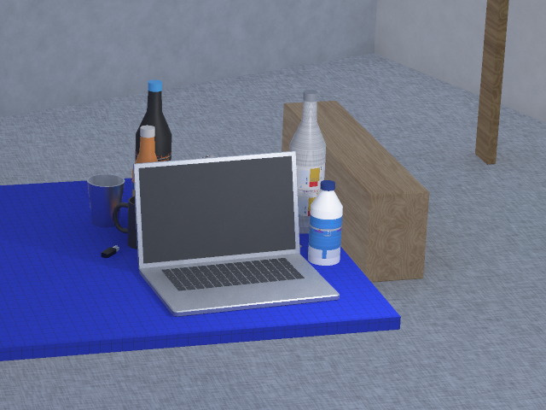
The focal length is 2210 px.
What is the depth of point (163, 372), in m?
5.785
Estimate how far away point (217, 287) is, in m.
4.343
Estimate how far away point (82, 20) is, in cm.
779.0
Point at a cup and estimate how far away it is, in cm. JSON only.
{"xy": [104, 197], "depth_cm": 462.3}
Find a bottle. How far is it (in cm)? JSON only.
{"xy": [308, 159], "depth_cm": 461.3}
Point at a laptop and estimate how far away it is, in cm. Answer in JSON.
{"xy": [223, 234], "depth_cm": 447.2}
